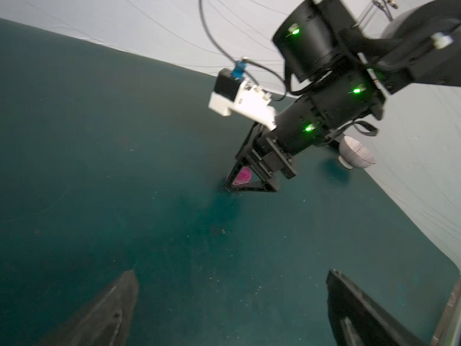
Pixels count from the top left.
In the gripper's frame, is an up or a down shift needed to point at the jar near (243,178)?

down

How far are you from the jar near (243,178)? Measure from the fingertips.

0.225 meters

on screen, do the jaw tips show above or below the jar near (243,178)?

below

